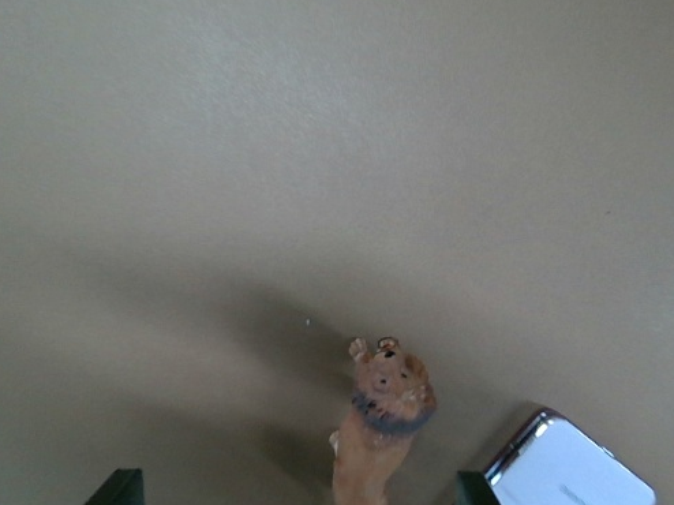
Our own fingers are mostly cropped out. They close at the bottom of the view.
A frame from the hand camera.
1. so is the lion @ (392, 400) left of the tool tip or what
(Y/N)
N
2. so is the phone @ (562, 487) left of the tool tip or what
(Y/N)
N
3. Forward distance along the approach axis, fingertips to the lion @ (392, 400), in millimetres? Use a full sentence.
Ignoring sideways offset, the lion @ (392, 400) is ahead of the fingertips along the gripper's pointing direction by 45 millimetres.
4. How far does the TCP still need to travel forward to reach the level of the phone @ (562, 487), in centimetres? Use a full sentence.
Measured along the approach axis, the fingertips are short of the phone @ (562, 487) by 11 centimetres.
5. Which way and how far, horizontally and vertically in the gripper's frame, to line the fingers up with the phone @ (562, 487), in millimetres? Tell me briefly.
Go 132 millimetres to the right and 57 millimetres down.
